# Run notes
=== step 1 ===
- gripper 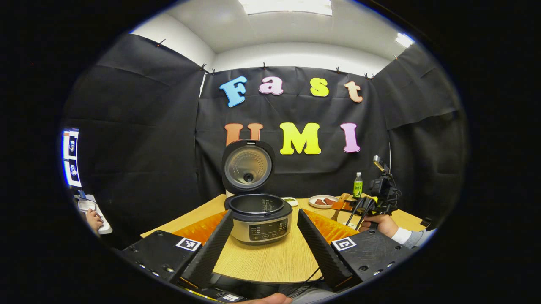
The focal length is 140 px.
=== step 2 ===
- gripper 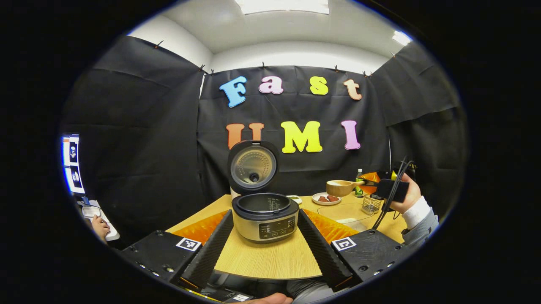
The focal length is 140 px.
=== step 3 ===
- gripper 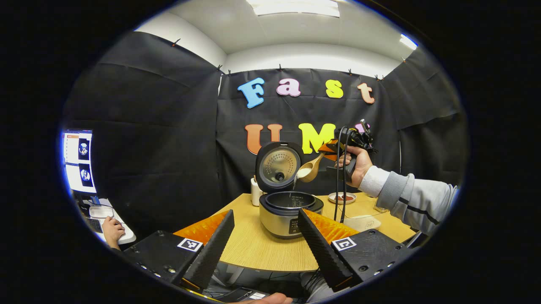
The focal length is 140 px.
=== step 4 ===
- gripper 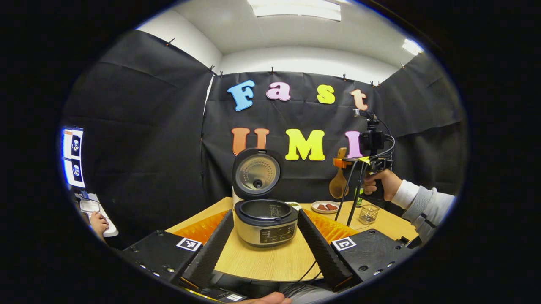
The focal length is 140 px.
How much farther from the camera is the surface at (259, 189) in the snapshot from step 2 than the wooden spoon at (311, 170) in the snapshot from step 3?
0.102 metres.

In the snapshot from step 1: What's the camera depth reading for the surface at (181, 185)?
0.869 metres.

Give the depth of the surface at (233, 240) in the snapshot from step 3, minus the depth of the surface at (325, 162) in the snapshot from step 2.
-0.691 metres.

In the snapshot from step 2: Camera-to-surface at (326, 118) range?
1.096 metres.

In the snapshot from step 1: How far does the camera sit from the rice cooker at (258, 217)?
0.347 metres.

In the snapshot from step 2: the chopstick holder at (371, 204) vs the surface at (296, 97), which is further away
The surface at (296, 97).

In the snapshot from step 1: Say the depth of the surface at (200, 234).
0.081 metres.

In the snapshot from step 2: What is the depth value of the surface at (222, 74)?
1.091 metres.

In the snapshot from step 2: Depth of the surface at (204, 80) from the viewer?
1.068 metres.

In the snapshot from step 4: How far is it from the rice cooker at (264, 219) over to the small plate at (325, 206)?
0.583 metres.

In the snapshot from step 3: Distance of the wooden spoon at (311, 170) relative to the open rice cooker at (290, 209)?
0.172 metres.

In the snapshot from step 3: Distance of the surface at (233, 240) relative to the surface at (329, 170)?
0.428 metres.

